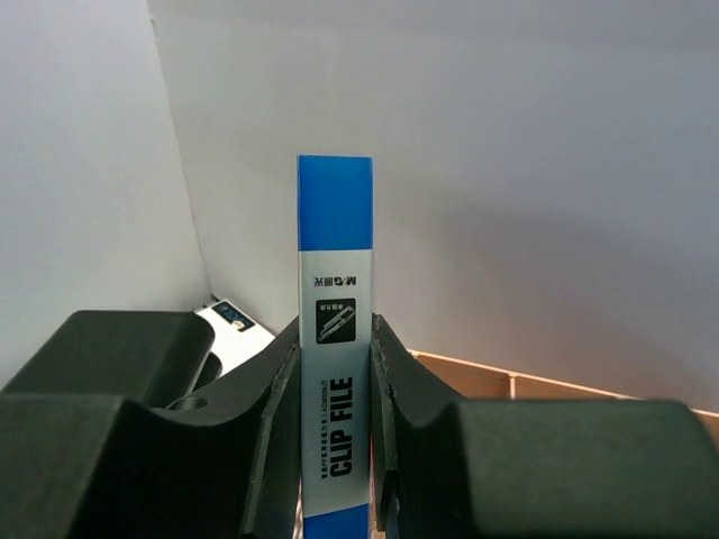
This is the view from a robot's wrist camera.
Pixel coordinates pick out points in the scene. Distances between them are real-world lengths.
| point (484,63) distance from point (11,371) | 83.6 cm. |
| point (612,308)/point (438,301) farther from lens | Point (438,301). |
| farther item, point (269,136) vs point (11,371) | Point (11,371). |
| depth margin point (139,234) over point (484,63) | 42.9 cm. |
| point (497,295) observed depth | 45.4 cm. |
